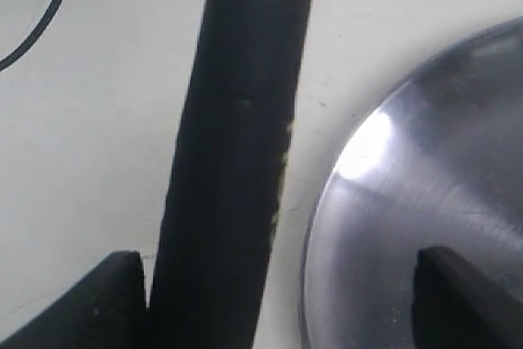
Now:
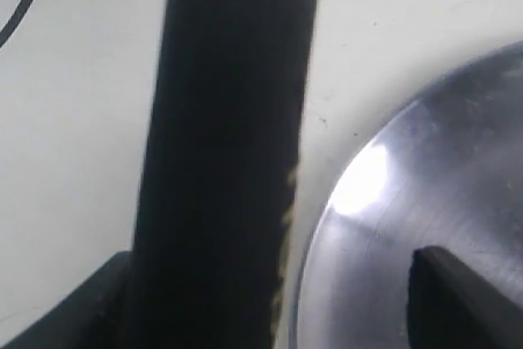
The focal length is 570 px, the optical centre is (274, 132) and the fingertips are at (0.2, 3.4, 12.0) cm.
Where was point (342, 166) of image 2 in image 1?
[342, 143]
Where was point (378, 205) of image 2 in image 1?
[379, 170]
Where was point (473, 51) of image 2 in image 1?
[458, 34]
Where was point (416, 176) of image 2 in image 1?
[410, 148]
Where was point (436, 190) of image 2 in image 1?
[428, 160]
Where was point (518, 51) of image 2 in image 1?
[501, 32]
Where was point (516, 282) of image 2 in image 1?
[499, 236]
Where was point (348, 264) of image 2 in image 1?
[351, 226]
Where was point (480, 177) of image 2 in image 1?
[467, 147]
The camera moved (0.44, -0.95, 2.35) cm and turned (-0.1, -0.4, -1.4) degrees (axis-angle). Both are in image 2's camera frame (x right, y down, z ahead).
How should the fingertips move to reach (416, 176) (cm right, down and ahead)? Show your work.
Same point in image 1: (410, 148)
Lens distortion: small
Without the rotation = (410, 148) rotated by (0.1, 0.4, 1.4) degrees = (414, 150)
Disparity in y = 150 − 176 = -26 px
Pixels from centre = 150 − 132 = 18 px
Depth = (focal length × move down − pixels from centre × move ahead) ÷ disparity = (570 × (-0.95) − 18 × 2.35) ÷ (-26) = (-541.5 − 42.3) ÷ (-26) = -583.8 ÷ (-26) = 22.5 cm
Right of the camera = (x − centre x) × depth ÷ focal length = (416 − 274) × 22.5 ÷ 570 = 5.6 cm
Down from the camera = (y − centre y) × depth ÷ focal length = (176 − 132) × 22.5 ÷ 570 = 1.7 cm
From the fingertips = (right, down, depth) − fingertips = (5.6, 1.7, 22.5) − (0.2, 3.4, 12.0) = (5.4, -1.7, 10.5) cm
Between the fingers? no
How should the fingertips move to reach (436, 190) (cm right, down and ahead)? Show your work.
Same point in image 1: (428, 160)
Lens distortion: small
Without the rotation = (428, 160) rotated by (0.1, 0.4, 1.4) degrees = (432, 163)
Disparity in y = 163 − 190 = -27 px
Pixels from centre = 163 − 132 = 31 px
Depth = (focal length × move down − pixels from centre × move ahead) ÷ disparity = (570 × (-0.95) − 31 × 2.35) ÷ (-27) = (-541.5 − 72.85) ÷ (-27) = -614.35 ÷ (-27) = 22.8 cm
Right of the camera = (x − centre x) × depth ÷ focal length = (436 − 274) × 22.8 ÷ 570 = 6.5 cm
Down from the camera = (y − centre y) × depth ÷ focal length = (190 − 132) × 22.8 ÷ 570 = 2.3 cm
From the fingertips = (right, down, depth) − fingertips = (6.5, 2.3, 22.8) − (0.2, 3.4, 12.0) = (6.3, -1.1, 10.8) cm
Between the fingers? no
